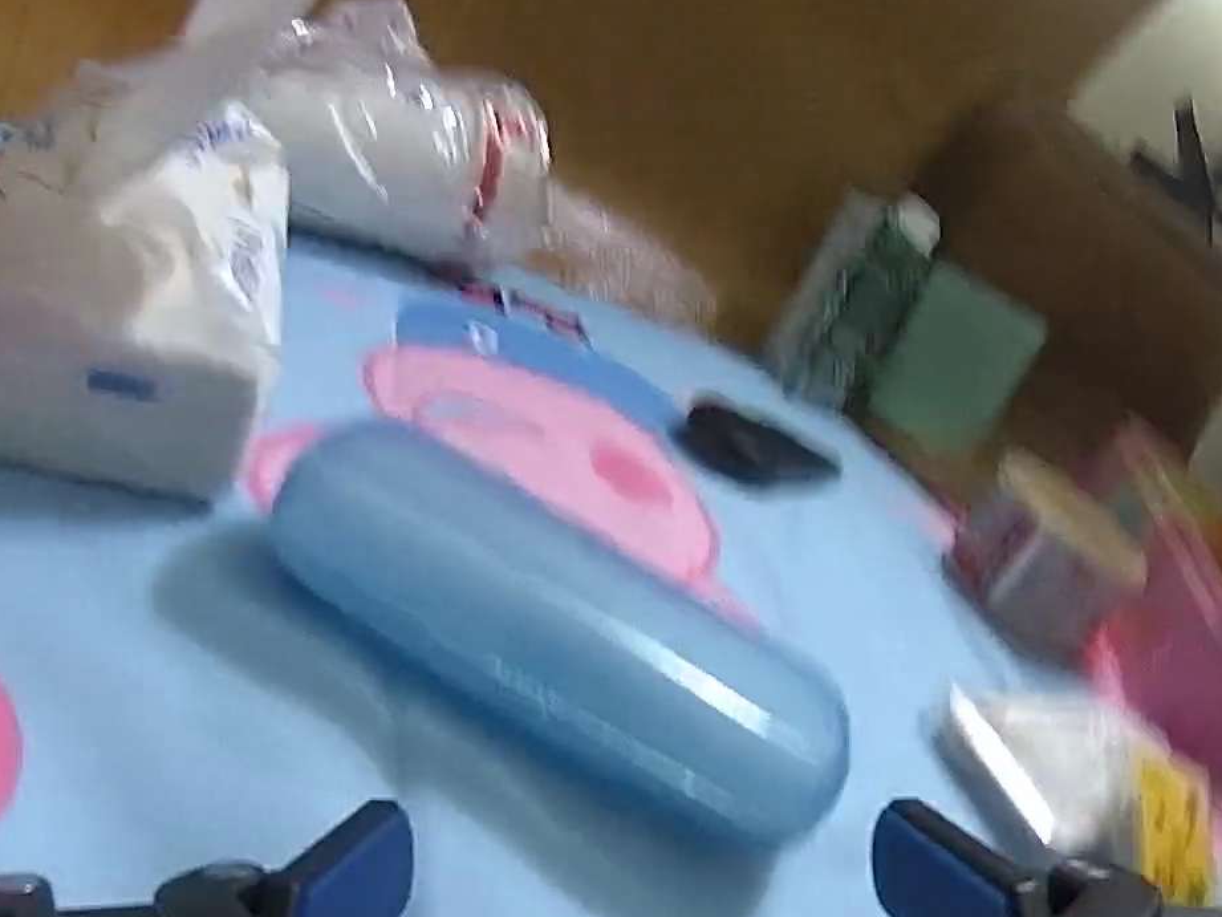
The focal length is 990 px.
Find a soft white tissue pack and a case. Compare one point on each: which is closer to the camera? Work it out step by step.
Soft white tissue pack: at (108, 323), depth ≈ 17.6 cm
Case: at (549, 653), depth ≈ 19.9 cm
Compare the depths: 17.6 < 19.9
Answer: soft white tissue pack
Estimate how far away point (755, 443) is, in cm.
39.3
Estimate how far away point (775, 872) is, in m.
0.221
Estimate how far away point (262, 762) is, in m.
0.171
